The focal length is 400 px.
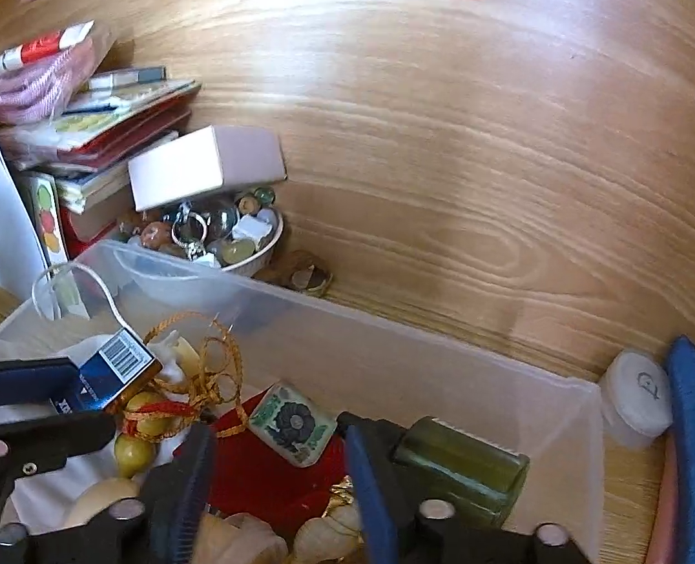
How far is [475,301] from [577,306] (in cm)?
7.4

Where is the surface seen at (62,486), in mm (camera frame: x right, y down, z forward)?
(-113, 81, 115)

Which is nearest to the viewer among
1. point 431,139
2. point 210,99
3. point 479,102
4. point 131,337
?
point 131,337

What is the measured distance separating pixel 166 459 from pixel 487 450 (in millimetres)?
127

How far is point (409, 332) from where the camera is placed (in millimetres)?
157

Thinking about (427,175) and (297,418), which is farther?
(427,175)

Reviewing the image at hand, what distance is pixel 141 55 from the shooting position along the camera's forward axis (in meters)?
0.240

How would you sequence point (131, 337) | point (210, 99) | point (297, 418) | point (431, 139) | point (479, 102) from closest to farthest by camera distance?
point (131, 337), point (297, 418), point (479, 102), point (431, 139), point (210, 99)

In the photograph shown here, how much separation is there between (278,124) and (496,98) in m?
0.138

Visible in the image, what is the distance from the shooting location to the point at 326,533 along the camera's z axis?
11.4 cm

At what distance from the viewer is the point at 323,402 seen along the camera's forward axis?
197 millimetres

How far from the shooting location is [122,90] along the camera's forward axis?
0.207 m

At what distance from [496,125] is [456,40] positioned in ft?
0.171

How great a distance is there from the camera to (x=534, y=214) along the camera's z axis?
22.3cm

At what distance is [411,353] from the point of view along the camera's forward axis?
0.523ft

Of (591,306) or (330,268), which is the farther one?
(330,268)

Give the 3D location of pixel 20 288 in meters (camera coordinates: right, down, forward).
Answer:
(-0.259, -0.004, 0.242)

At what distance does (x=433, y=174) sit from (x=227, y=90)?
0.146m

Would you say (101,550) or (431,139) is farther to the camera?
(431,139)

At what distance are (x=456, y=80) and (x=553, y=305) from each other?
0.154 m

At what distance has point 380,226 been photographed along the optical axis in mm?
265

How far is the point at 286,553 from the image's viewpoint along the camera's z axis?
112mm

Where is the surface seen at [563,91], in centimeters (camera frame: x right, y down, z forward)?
(12.2, -10.7, 17.8)
